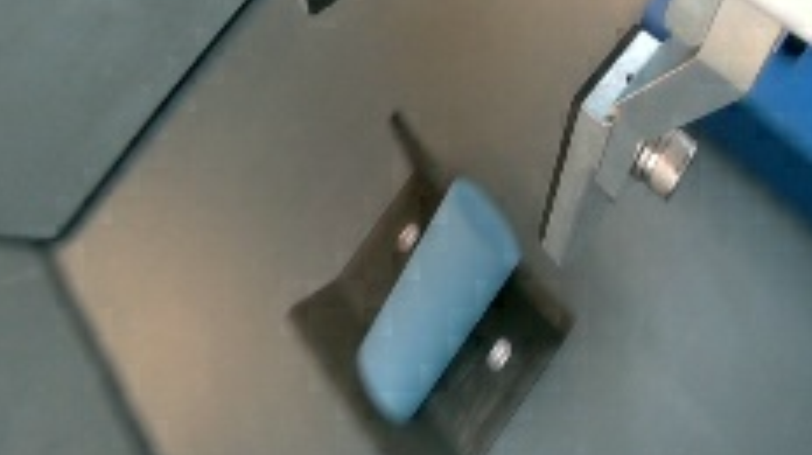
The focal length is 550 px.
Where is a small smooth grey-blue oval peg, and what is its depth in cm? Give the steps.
Location: (467, 250)
Edge pixels: (396, 281), (472, 324)
Apparent size = √((472 - 396)² + (324 - 281)²) = 87 px
Physical size ≈ 4.4 cm
Depth = focal length · physical size / apparent size = 550 · 4.4 / 87 = 27.8 cm
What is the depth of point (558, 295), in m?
0.32
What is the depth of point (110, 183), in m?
0.40
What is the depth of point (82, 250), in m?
0.40
